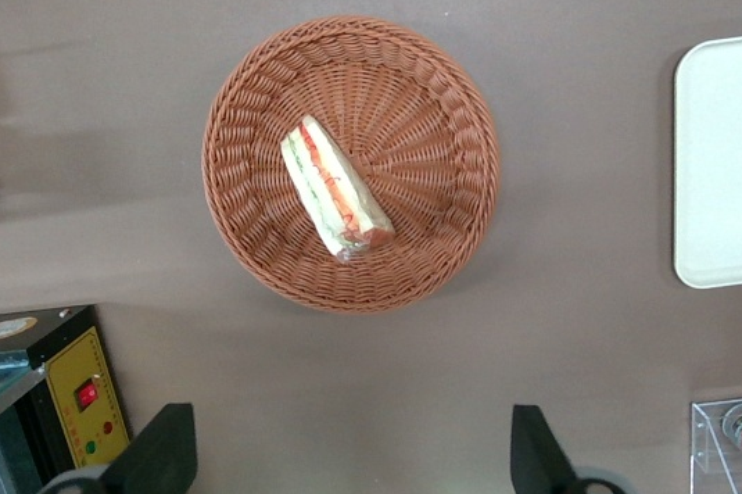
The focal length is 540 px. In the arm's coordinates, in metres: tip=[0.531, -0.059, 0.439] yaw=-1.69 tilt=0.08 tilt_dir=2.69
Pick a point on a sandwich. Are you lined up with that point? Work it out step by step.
Sandwich: at (334, 188)
Spot straight below the gripper: (393, 195)
Offset right in the picture ~ -0.052 m
Offset up in the picture ~ 0.020 m
Picture right, in the arm's axes = (cos(yaw), sin(yaw)) = (cos(-1.69), sin(-1.69)) = (-0.119, -0.993)
Picture up, in the arm's axes = (-sin(yaw), cos(yaw)) = (0.993, -0.119)
Move = offset right * picture right + offset up * picture up = -0.052 * (-0.119, -0.993) + 0.020 * (0.993, -0.119) = (0.026, 0.049) m
Goal = tip + move = (0.531, -0.059) + (0.026, 0.049) = (0.557, -0.010) m
Distance to move = sqrt(0.026**2 + 0.049**2) = 0.055 m
Lined up (within 0.02 m)? 0.055 >= 0.02, so no
